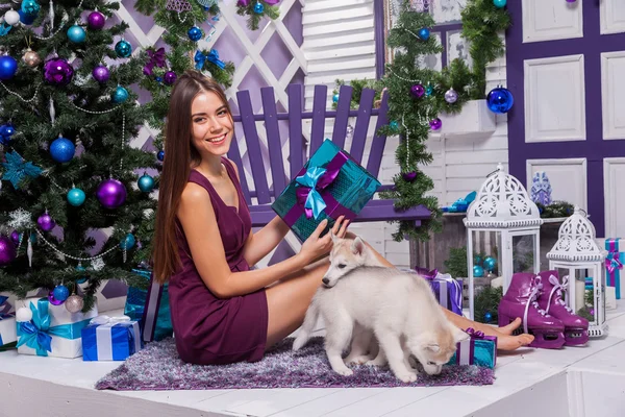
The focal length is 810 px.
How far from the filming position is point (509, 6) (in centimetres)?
452

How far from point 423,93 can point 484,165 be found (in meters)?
1.54

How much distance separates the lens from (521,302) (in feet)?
8.82

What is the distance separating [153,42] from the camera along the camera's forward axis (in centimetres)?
410

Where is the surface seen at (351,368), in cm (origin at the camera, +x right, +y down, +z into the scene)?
(11, 46, 232)

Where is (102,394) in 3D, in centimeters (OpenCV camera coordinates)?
(-59, 52, 227)

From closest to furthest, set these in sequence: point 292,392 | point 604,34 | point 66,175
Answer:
point 292,392 < point 66,175 < point 604,34

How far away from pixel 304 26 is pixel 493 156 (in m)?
1.49

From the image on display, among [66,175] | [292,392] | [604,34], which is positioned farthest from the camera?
[604,34]

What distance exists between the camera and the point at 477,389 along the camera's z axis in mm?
2152

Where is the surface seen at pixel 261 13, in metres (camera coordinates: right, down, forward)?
(-0.28, -1.06, 4.39)

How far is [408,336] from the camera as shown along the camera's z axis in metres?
2.15

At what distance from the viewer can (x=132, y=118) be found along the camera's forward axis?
9.41 feet

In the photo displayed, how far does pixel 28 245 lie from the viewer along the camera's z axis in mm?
2748

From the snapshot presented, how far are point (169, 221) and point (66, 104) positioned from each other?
0.69 meters

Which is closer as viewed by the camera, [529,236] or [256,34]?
[529,236]

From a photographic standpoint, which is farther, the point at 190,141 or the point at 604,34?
the point at 604,34

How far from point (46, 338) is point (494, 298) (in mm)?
1632

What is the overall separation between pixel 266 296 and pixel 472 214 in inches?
39.4

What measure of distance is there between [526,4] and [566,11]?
0.22m

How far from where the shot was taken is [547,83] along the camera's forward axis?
14.7 feet

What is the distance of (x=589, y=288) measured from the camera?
2.97 metres

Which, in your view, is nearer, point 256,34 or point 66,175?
point 66,175
